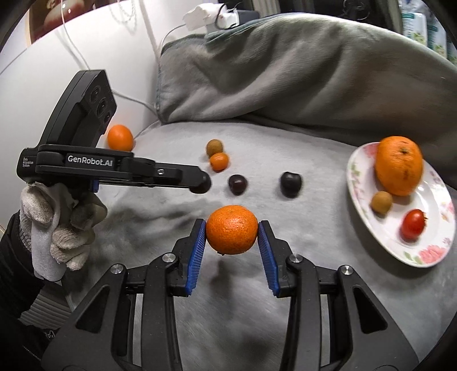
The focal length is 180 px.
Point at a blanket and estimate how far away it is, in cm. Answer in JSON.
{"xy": [238, 304], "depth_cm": 12.2}
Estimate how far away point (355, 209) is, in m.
0.159
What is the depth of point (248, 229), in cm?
11.0
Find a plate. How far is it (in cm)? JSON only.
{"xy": [363, 205], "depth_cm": 13.3}
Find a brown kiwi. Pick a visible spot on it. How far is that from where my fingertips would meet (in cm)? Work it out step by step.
Where the fingertips would meet: pixel (231, 228), depth ≈ 12.9 cm
Brown kiwi: pixel (214, 147), depth ≈ 25.6 cm
Ahead = object depth − fingertip depth = 25.6 − 12.9 = 12.7 cm
Right of the fingertips ≈ -2.4 cm
Down from the fingertips ≈ -8.5 cm
Straight-line distance = √(ahead² + right² + down²) = √(12.7² + (-2.4)² + (-8.5)²) = 15.5 cm
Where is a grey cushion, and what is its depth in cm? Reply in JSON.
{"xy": [286, 71], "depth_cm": 21.2}
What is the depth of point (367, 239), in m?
0.131
